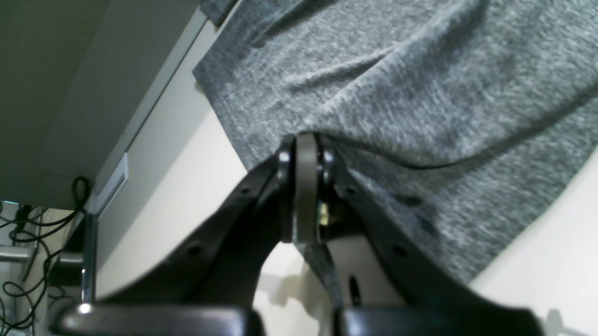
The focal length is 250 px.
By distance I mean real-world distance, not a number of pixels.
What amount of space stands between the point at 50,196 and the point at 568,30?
0.812m

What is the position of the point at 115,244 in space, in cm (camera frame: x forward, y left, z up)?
(42.3, 31.7, -12.5)

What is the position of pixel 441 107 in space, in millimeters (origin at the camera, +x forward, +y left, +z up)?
(132, -72, 33)

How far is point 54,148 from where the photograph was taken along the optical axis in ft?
1.592

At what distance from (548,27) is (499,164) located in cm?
7.1

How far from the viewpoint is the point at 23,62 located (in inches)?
15.11

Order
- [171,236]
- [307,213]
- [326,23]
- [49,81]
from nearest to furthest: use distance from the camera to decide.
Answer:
[307,213]
[326,23]
[171,236]
[49,81]

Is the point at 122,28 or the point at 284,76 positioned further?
the point at 122,28

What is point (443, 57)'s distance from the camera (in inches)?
5.21

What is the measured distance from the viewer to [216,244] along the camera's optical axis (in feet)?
0.210

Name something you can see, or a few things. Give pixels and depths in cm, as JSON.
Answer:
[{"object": "T-shirt", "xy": [396, 84], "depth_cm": 13.3}]

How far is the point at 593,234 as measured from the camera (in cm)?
9.6

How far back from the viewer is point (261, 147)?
0.242 metres

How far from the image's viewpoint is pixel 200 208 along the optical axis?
0.929 ft

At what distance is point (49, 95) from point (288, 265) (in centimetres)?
52.6

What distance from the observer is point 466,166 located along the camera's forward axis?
130mm

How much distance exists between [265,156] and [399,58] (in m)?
0.142

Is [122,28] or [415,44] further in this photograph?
[122,28]
